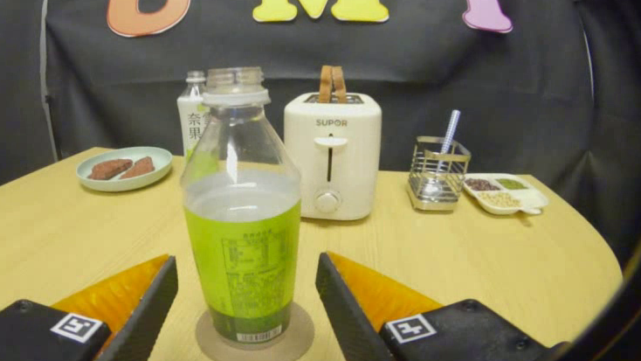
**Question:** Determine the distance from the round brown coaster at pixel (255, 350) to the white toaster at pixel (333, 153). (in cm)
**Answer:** About 27.5 cm, straight-line.

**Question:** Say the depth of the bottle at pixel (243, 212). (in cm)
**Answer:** Looks like 12.8 cm.

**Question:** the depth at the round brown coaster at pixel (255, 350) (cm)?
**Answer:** It's roughly 18.5 cm from the lens.

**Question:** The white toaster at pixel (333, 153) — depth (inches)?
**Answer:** Roughly 14.3 in from the viewpoint.

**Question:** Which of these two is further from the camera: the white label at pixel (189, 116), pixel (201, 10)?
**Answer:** Pixel (201, 10) is farther.

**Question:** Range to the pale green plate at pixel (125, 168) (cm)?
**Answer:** Estimated at 50.1 cm.

